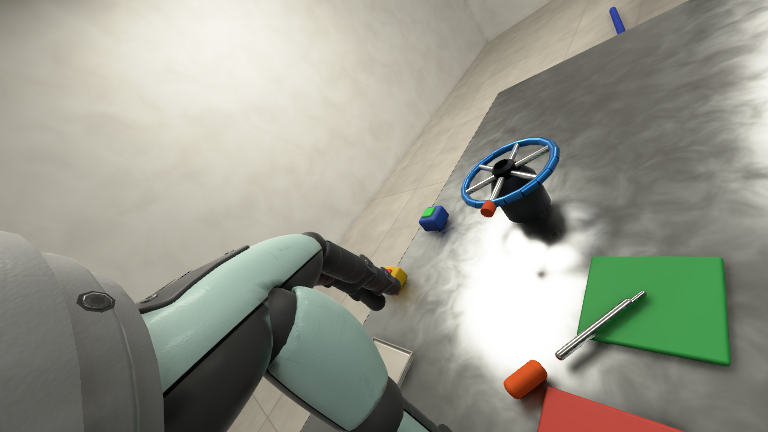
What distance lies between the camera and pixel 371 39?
428.7cm

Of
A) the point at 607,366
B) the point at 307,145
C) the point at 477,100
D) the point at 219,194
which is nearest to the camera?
the point at 607,366

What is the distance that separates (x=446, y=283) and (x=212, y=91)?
10.764ft

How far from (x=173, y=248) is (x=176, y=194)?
19.24 inches

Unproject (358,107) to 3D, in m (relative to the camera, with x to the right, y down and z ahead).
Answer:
(-0.350, -1.487, 4.009)

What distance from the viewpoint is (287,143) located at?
334.6 centimetres

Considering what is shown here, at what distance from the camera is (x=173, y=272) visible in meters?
2.59

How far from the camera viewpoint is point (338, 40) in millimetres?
3930

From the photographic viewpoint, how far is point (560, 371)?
0.37m

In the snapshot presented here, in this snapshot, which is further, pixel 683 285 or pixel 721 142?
pixel 721 142

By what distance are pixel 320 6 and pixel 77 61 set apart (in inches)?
104.44

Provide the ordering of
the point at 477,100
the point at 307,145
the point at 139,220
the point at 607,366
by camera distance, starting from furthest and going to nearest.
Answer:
the point at 477,100, the point at 307,145, the point at 139,220, the point at 607,366

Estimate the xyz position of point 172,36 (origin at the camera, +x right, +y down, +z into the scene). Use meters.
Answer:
(-2.009, -1.705, 2.778)

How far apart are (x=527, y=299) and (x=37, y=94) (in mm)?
3498

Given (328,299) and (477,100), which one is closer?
(328,299)

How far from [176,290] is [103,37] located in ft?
12.09

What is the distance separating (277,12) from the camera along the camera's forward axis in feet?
11.31

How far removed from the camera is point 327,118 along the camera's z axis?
369.7 centimetres

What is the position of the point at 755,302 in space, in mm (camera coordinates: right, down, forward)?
(378, 88, 298)

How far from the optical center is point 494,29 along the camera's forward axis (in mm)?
5978

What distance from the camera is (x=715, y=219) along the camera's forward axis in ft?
1.22

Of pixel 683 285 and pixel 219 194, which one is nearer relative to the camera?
pixel 683 285

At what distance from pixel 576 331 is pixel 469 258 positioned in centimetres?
25.1
